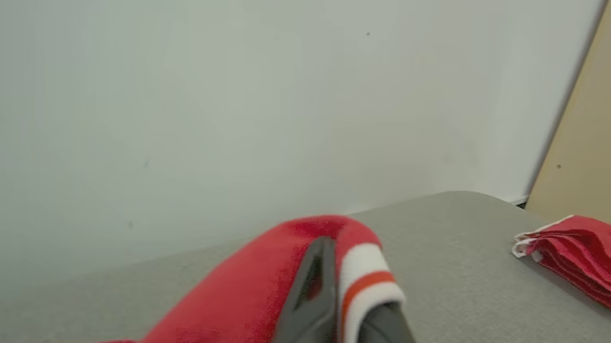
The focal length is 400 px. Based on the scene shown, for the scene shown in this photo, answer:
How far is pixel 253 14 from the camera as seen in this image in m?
0.606

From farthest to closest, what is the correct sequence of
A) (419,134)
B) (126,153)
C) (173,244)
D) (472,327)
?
(419,134) > (173,244) > (126,153) > (472,327)

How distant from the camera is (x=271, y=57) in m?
0.642

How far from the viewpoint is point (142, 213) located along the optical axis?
598 millimetres

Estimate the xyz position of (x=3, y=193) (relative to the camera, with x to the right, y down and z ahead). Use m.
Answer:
(-0.359, 0.027, 0.489)

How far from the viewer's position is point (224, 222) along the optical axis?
0.686m

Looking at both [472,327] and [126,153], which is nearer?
[472,327]

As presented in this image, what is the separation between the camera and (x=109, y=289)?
357 mm

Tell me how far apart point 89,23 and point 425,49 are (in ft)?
1.946

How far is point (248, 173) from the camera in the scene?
2.239ft

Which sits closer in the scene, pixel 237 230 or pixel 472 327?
pixel 472 327

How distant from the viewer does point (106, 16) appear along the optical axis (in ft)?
1.643

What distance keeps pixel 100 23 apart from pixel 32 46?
3.06 inches

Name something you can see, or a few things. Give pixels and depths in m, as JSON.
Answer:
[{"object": "red folded cloth", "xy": [603, 266], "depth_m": 0.341}]

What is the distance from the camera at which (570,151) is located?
106.7 centimetres

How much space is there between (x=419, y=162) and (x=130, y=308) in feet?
2.460

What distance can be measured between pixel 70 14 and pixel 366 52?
46.1 cm

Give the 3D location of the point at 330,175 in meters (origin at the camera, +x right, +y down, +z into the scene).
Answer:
(0.050, 0.008, 0.790)
